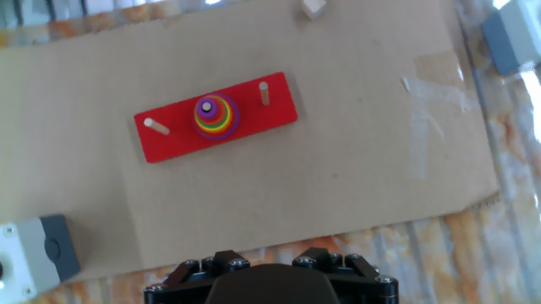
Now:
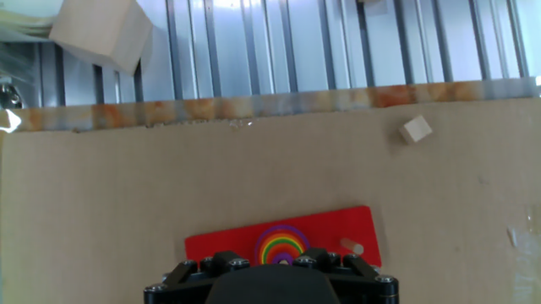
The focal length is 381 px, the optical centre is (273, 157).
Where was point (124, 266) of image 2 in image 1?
[88, 147]
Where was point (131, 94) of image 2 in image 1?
[78, 10]
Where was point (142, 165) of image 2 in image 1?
[93, 64]
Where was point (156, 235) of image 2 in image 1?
[112, 119]
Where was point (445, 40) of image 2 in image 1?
out of view
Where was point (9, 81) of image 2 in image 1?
out of view
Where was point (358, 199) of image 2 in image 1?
[276, 70]
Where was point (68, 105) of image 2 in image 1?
[26, 25]
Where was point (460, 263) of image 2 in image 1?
[364, 110]
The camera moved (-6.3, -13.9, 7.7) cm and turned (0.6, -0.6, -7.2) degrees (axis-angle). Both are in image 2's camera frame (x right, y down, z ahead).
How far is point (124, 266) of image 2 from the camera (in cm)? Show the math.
Match in image 1: (88, 147)
Lens distortion: small
Without the rotation = (88, 147) rotated by (-0.6, 0.6, 7.2) degrees = (95, 128)
Disparity in y = 128 − 266 = -138 px
Pixels from centre = 128 − 157 = -29 px
Depth = (focal length × move down − pixels from centre × move ahead) / disparity = (381 × (-13.9) − (-29) × 7.7) / (-138) = (-5295.9 − (-223.3)) / (-138) = -5072.6 / (-138) = 36.8 cm
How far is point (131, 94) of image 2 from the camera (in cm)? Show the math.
Match in image 1: (78, 10)
Lens distortion: small
Without the rotation = (78, 10) rotated by (-0.6, 0.6, 7.2) degrees = (103, -7)
Disparity in y = -7 − 94 = -101 px
Pixels from centre = -7 − 157 = -164 px
Depth = (focal length × move down − pixels from centre × move ahead) / disparity = (381 × (-13.9) − (-164) × 7.7) / (-101) = (-5295.9 − (-1262.8)) / (-101) = -4033.1 / (-101) = 39.9 cm
